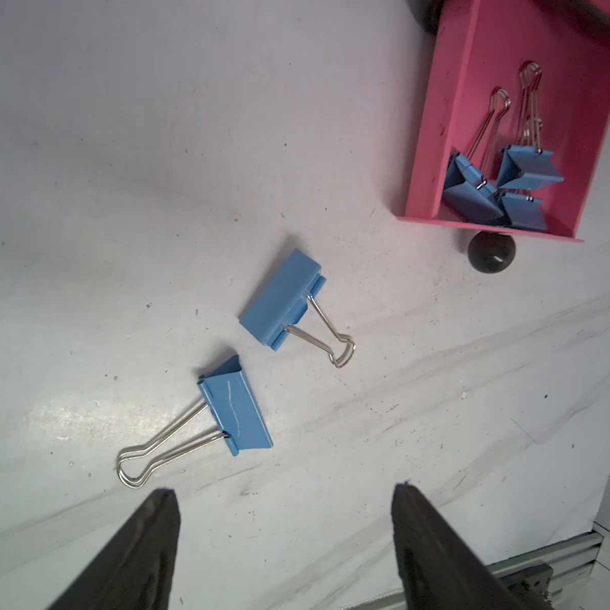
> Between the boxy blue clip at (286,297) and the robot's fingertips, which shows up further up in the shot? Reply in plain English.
The boxy blue clip at (286,297) is further up in the shot.
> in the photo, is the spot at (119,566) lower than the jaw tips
Yes.
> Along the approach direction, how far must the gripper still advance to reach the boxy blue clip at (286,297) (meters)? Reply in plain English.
Along where the gripper points, the separation between its tips and the boxy blue clip at (286,297) is 0.109 meters.
